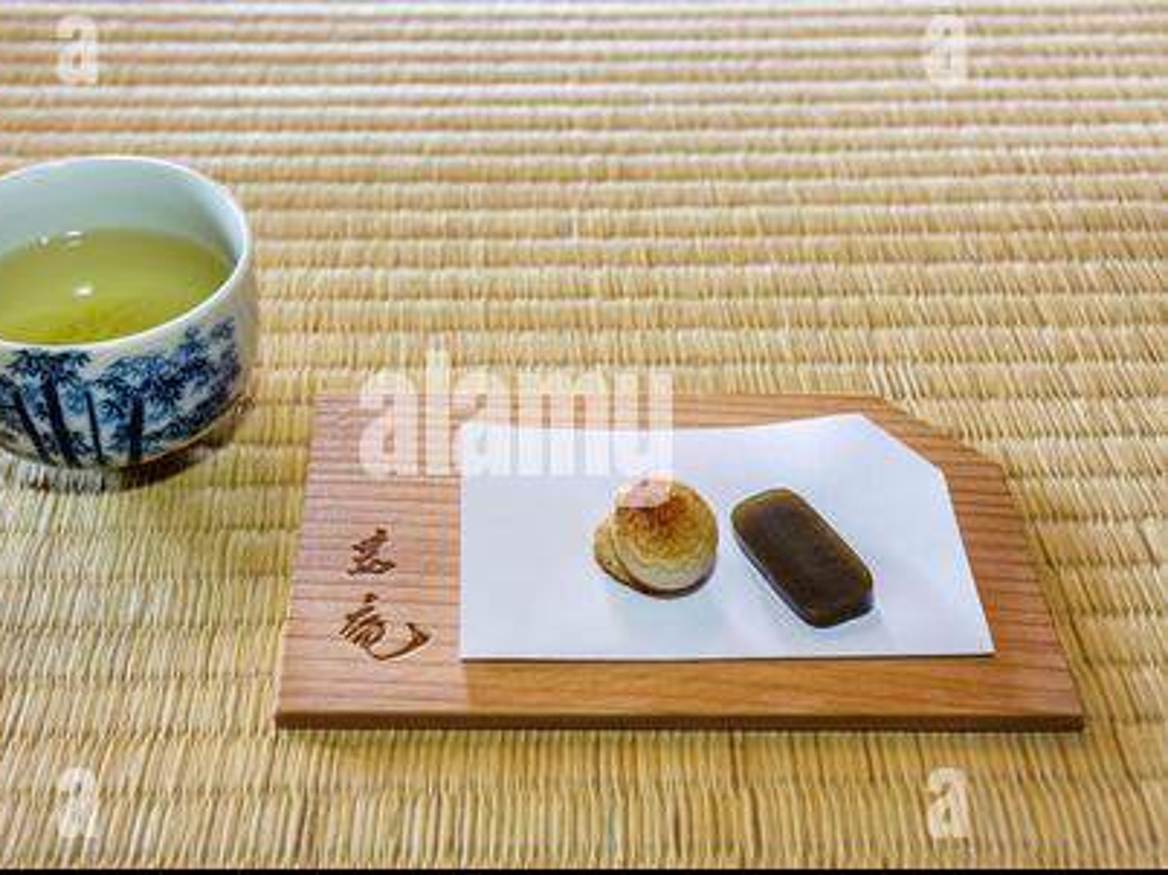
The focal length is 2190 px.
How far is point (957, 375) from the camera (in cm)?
68.7
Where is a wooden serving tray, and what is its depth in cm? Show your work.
Location: (427, 685)
Endpoints: (294, 604), (1053, 633)
Apparent size = √((1053 − 294)² + (633 − 604)²) = 760 px
True size ≈ 20.3 cm
Distance from the camera = focal length × true size ÷ apparent size = 2190 × 20.3 ÷ 760 = 58.5 cm
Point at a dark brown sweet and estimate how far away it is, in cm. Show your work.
Location: (804, 557)
Endpoints: (746, 499), (859, 615)
Apparent size = √((859 − 746)² + (615 − 499)²) = 162 px
True size ≈ 4.4 cm
Distance from the camera = focal length × true size ÷ apparent size = 2190 × 4.4 ÷ 162 = 59.5 cm
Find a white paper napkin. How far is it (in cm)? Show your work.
Location: (734, 606)
Endpoints: (462, 549), (960, 549)
Apparent size = 960 − 462 = 498 px
True size ≈ 13.8 cm
Distance from the camera = focal length × true size ÷ apparent size = 2190 × 13.8 ÷ 498 = 60.7 cm
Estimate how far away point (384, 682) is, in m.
0.582
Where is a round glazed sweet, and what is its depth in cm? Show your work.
Location: (662, 537)
Endpoints: (633, 485), (691, 586)
Apparent size = √((691 − 633)² + (586 − 485)²) = 116 px
True size ≈ 3.2 cm
Distance from the camera = focal length × true size ÷ apparent size = 2190 × 3.2 ÷ 116 = 60.4 cm
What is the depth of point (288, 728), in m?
0.583
